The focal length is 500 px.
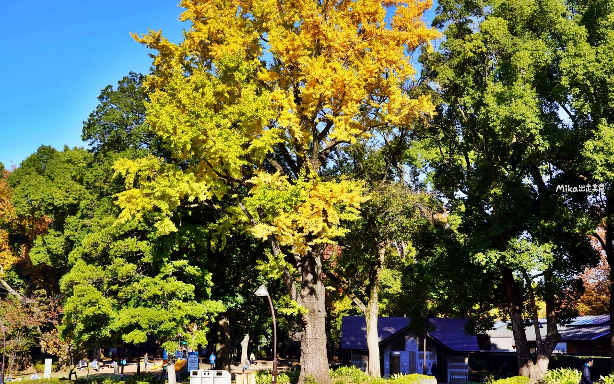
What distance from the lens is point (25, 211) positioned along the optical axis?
101ft

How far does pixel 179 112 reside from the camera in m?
17.4

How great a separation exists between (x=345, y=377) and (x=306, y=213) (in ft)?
22.9

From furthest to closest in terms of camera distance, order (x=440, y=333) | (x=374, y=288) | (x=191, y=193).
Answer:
1. (x=440, y=333)
2. (x=374, y=288)
3. (x=191, y=193)

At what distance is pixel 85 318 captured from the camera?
813 inches

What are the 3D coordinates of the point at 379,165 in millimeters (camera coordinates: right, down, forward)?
(3547, -1276, 24344)

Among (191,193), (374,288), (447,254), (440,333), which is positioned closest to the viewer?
(191,193)

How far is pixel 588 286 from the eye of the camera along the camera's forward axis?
34938 mm

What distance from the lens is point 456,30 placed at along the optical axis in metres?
22.5

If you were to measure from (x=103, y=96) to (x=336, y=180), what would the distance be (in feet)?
48.2

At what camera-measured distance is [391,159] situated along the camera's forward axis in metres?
24.2

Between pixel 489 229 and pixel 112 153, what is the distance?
745 inches

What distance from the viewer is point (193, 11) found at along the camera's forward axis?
65.6 feet

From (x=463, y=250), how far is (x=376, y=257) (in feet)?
17.7

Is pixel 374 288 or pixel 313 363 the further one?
pixel 374 288

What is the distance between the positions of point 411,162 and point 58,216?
2209 centimetres

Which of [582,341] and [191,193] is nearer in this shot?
[191,193]

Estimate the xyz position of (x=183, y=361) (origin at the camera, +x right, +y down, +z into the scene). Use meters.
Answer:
(-8.43, 11.54, 34.03)

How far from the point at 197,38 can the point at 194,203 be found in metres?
6.83

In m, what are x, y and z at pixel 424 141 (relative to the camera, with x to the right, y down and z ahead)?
(7.70, -3.28, 32.59)

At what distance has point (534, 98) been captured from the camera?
18.4 meters

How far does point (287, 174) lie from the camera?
75.5 ft
